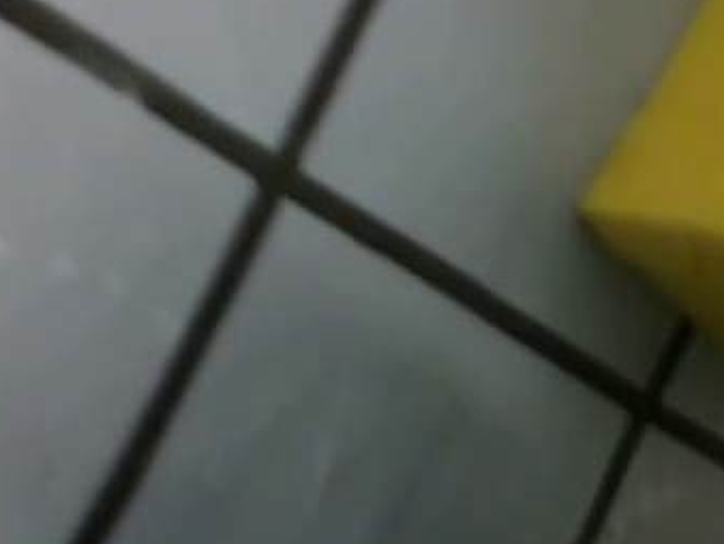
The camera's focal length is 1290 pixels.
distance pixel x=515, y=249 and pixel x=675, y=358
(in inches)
Estimated: 1.0in.

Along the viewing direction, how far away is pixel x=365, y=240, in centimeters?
10.9cm from the camera.

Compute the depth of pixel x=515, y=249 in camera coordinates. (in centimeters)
Depth: 11.8cm.

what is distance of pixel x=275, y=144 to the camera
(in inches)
About 4.0in.

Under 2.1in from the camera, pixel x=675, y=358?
No.

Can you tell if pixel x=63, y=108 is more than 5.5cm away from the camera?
Yes.

